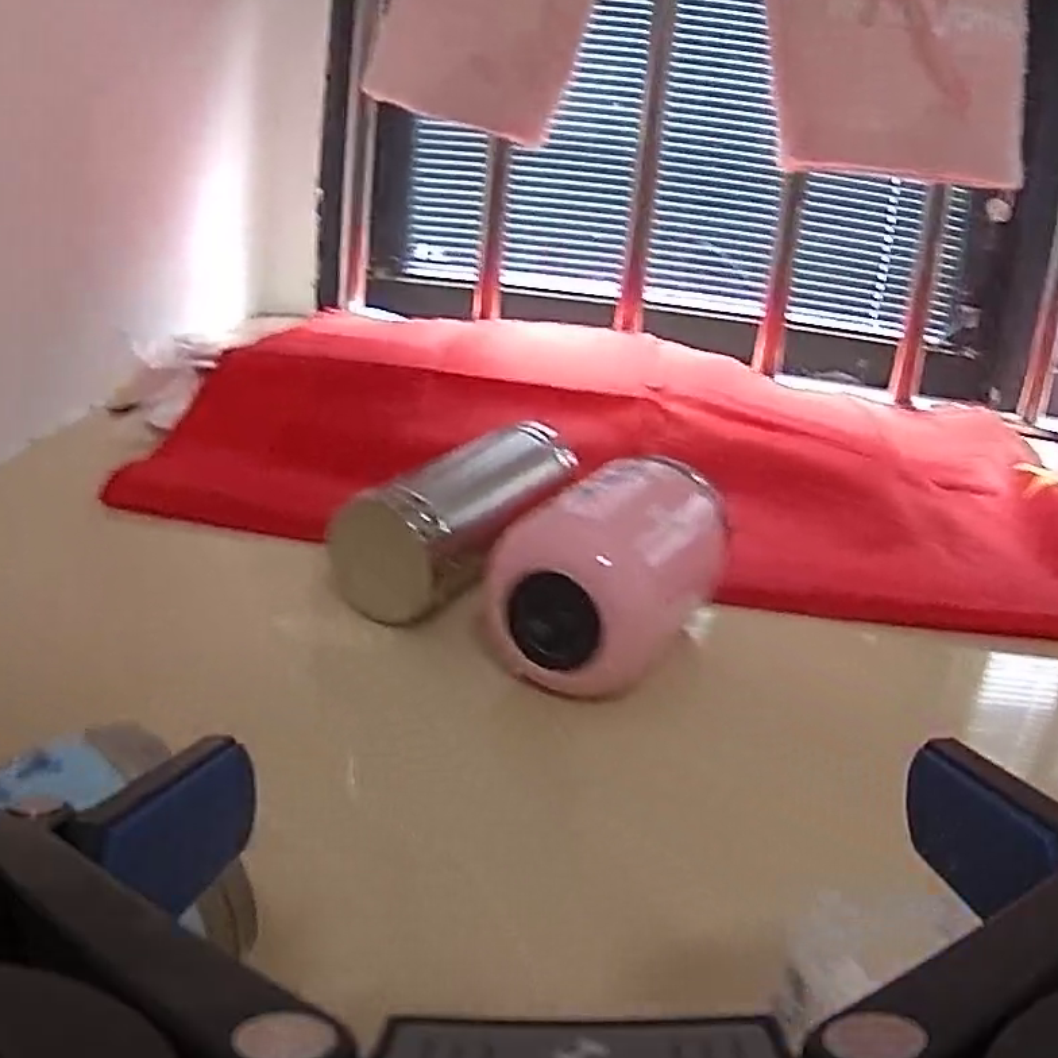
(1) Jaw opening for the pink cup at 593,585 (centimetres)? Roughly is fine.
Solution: 8 centimetres
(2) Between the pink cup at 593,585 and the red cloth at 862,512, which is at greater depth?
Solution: The red cloth is farther.
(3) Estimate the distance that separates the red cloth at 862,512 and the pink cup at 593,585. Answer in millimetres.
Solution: Roughly 285 millimetres in a straight line.
